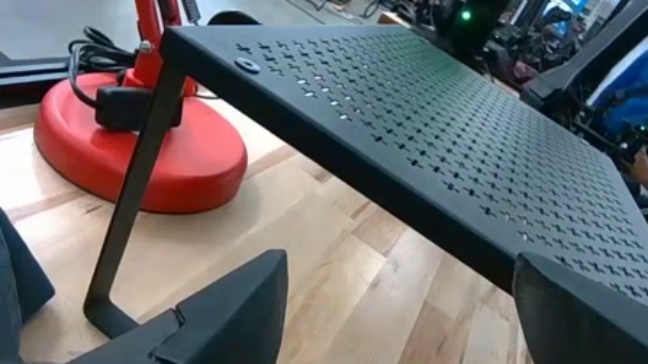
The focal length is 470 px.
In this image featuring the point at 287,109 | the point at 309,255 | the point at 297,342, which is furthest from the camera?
the point at 309,255

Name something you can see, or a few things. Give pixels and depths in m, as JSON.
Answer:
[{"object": "rack", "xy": [473, 137], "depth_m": 0.231}]

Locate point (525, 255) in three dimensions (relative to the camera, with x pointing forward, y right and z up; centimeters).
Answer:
(10.0, 4.4, -1.6)

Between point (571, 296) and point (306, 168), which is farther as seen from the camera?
point (306, 168)

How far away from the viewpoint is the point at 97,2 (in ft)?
8.106

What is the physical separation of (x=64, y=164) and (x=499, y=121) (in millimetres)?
303

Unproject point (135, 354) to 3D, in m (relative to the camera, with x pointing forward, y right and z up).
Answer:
(0.062, -0.025, -0.023)

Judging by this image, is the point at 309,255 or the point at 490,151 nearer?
the point at 490,151

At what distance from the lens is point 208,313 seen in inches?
2.93

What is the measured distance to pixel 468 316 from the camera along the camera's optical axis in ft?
1.379

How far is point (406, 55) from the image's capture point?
1.010ft

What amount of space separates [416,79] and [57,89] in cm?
28.2

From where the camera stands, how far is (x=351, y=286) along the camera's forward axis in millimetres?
387

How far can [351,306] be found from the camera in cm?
36.8

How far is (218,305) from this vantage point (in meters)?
0.077

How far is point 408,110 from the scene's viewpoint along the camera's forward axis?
0.218 metres

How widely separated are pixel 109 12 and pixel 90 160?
2429mm

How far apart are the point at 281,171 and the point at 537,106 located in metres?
0.405
